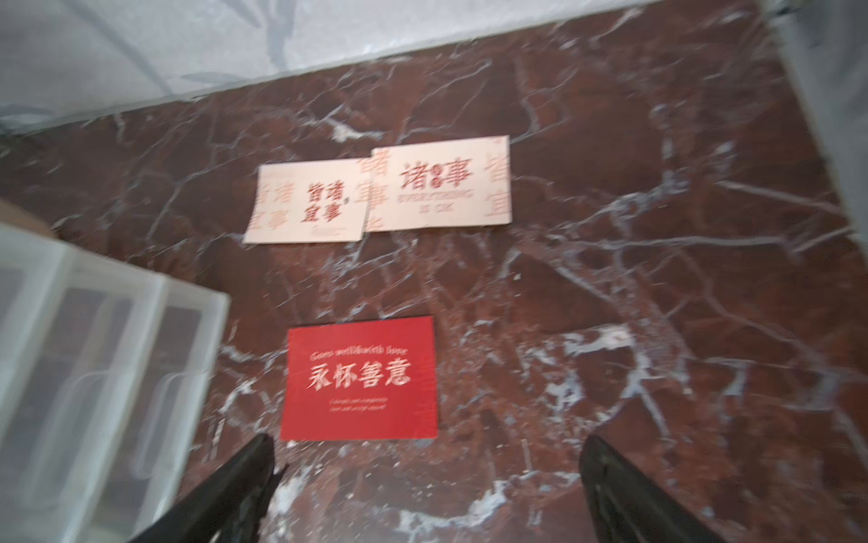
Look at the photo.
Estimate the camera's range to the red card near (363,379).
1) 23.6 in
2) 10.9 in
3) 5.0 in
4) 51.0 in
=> 2
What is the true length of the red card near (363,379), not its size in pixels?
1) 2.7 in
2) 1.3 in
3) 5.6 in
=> 3
